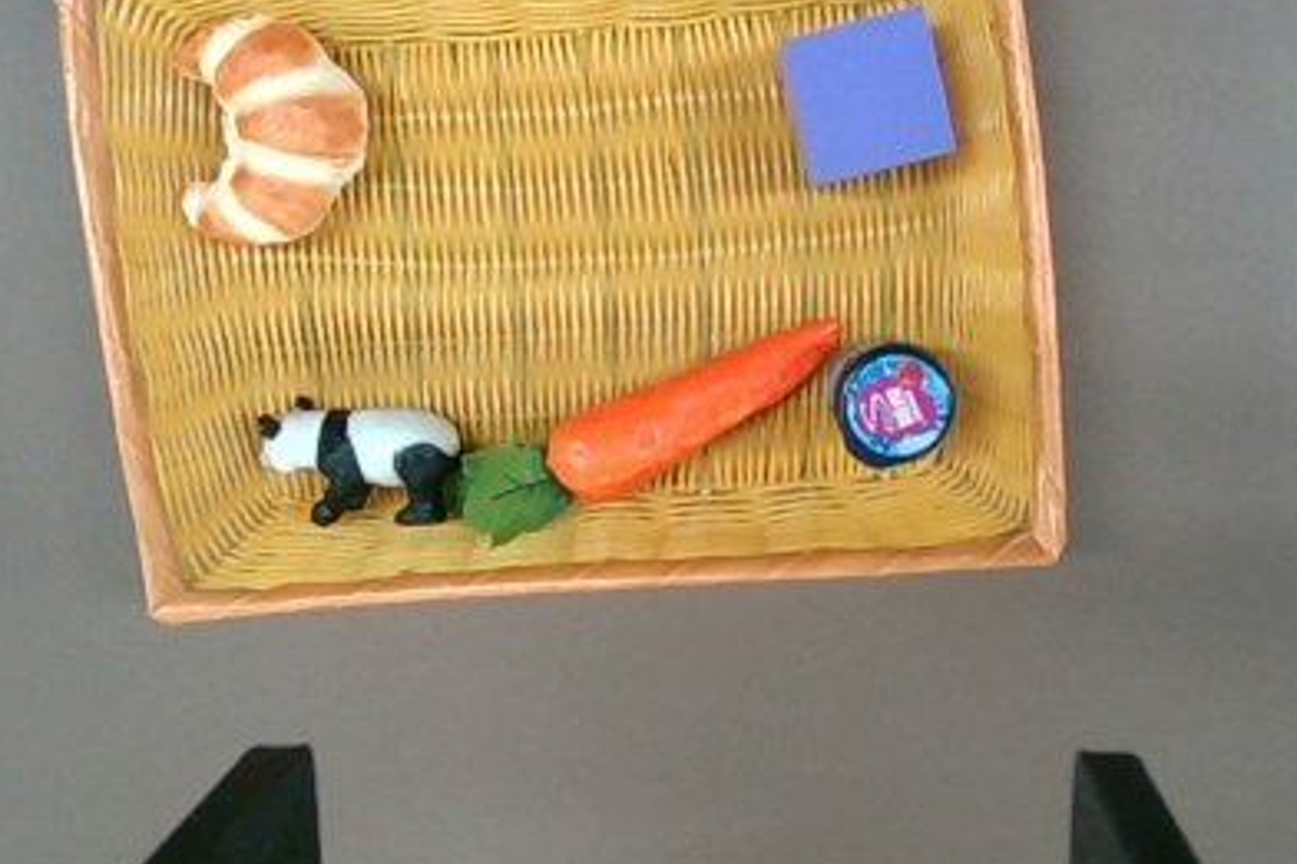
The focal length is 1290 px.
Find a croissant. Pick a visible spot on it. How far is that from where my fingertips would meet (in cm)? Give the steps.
Where the fingertips would meet: at (694, 827), depth ≈ 16.4 cm
Croissant: at (289, 104), depth ≈ 53.7 cm
Ahead = object depth - fingertip depth = 53.7 - 16.4 = 37.3 cm
Right of the fingertips ≈ -19.4 cm
Down from the fingertips ≈ -16.2 cm
Distance = √(ahead² + right² + down²) = √(37.3² + (-19.4)² + (-16.2)²) = 45.1 cm
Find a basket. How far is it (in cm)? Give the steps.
Position in the image: (583, 213)
Opposite edges: (96, 291), (1043, 219)
Size in the image = √((1043 - 96)² + (291 - 219)²) = 950 px
True size ≈ 39.5 cm
Depth = focal length · true size / size in the image = 1290 · 39.5 / 950 = 53.6 cm
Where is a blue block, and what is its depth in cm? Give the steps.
Position in the image: (865, 81)
Opposite edges: (795, 113), (940, 78)
Size in the image = √((940 - 795)² + (113 - 78)²) = 149 px
True size ≈ 6.0 cm
Depth = focal length · true size / size in the image = 1290 · 6.0 / 149 = 51.9 cm
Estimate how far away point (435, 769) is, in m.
0.610
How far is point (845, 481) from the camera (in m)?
0.588
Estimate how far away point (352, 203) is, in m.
0.587
